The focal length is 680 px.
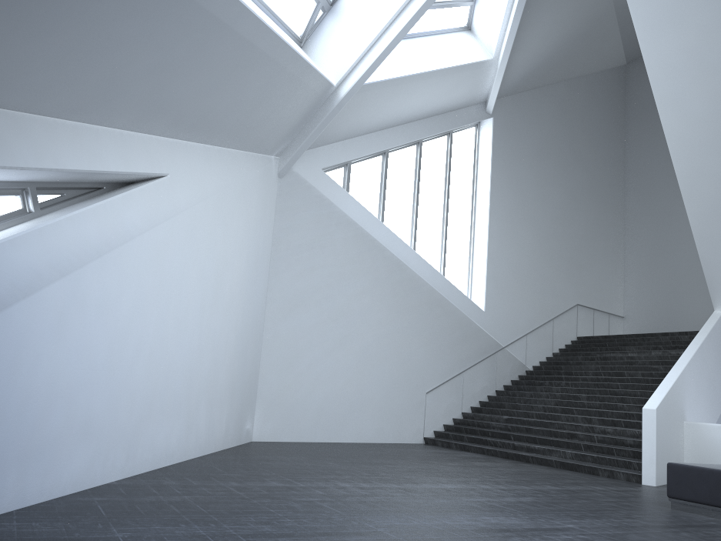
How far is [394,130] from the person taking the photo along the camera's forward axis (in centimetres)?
1743

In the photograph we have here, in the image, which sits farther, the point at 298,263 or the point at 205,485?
the point at 298,263

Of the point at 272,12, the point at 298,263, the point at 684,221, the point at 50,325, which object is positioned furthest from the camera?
the point at 684,221

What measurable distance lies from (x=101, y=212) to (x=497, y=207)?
1517 centimetres

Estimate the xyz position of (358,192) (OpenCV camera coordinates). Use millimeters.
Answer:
(-60, -1960, 17233)

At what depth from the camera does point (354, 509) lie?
6.68m

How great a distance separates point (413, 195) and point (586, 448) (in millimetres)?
8110

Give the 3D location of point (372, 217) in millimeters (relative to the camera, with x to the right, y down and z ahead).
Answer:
(298, -1293, 16650)

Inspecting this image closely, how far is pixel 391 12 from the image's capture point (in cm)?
1233

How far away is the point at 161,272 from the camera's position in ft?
27.0

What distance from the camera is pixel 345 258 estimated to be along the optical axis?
15.9m

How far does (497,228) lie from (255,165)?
9653mm

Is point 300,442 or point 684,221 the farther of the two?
point 684,221

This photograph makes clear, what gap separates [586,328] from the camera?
23.5 meters

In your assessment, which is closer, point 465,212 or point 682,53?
point 682,53

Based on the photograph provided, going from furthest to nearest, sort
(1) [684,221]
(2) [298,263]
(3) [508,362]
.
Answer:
(1) [684,221] → (3) [508,362] → (2) [298,263]

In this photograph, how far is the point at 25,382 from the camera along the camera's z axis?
5423 mm

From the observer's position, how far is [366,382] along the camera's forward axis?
52.8 ft

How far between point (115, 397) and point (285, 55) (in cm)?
523

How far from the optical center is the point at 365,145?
1666 cm

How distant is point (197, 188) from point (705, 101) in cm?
913

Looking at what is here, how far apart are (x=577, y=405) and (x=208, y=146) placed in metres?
10.9

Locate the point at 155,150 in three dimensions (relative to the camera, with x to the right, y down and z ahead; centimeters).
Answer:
(-251, -147, 833)
